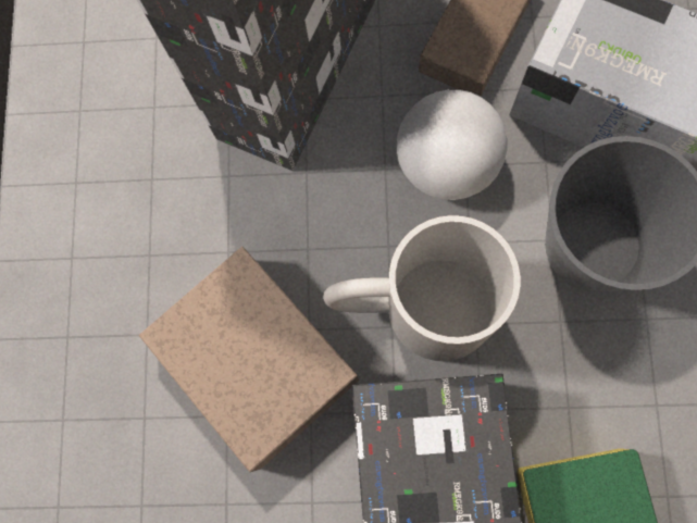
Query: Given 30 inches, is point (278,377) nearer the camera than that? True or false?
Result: true
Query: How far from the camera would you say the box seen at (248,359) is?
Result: 18.3 inches
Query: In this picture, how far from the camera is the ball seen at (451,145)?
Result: 18.1 inches
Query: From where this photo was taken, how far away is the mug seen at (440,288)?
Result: 19.9 inches
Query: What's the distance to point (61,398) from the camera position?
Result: 19.9 inches
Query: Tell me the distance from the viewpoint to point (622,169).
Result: 18.5 inches
